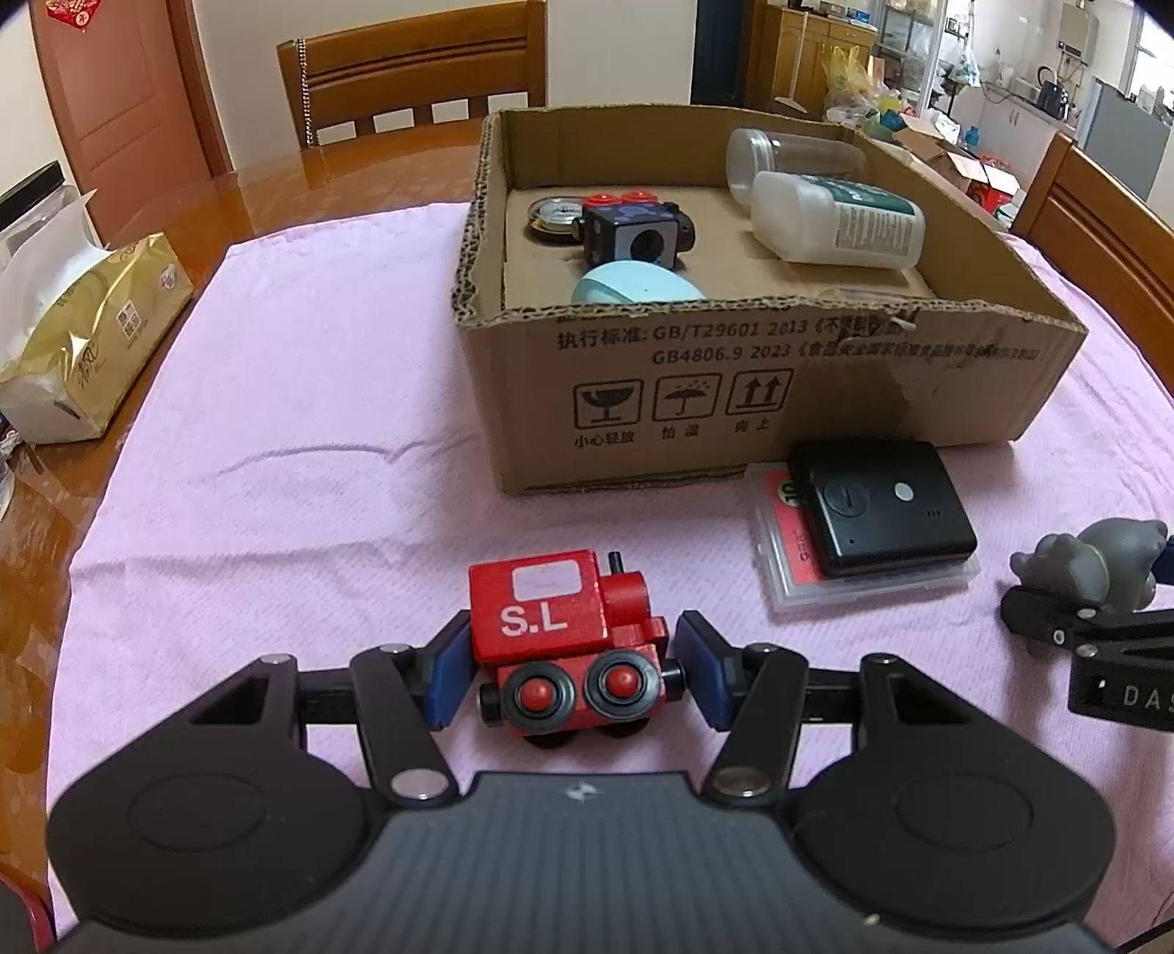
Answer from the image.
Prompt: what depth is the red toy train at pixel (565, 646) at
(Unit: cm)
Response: Estimated at 12.8 centimetres.

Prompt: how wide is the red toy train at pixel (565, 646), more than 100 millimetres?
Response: No.

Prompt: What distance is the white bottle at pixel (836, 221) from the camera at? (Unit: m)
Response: Looks like 0.222 metres.

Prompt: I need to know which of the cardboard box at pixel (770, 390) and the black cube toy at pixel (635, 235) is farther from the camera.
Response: the black cube toy

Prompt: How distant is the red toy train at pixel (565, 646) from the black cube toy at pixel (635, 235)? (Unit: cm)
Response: Straight line: 17.6 centimetres.

